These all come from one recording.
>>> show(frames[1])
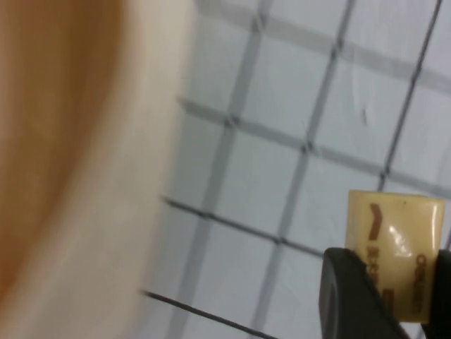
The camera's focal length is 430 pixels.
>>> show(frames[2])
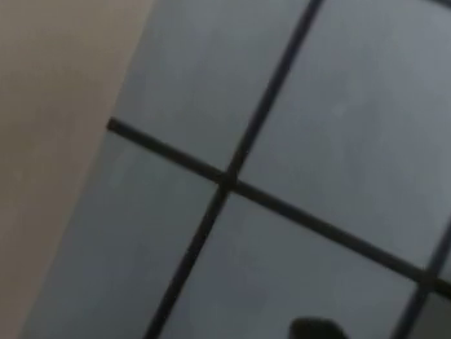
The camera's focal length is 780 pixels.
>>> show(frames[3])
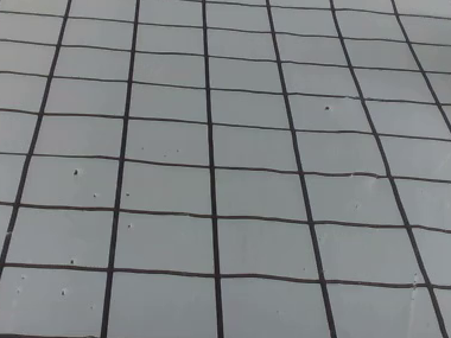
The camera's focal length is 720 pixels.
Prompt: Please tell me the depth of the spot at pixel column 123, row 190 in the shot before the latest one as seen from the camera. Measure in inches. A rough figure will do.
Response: approximately 8 in

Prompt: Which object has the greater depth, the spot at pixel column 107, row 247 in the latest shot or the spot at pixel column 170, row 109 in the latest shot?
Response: the spot at pixel column 170, row 109 in the latest shot

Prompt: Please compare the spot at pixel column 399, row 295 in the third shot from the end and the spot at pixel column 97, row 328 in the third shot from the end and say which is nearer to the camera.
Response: the spot at pixel column 399, row 295 in the third shot from the end

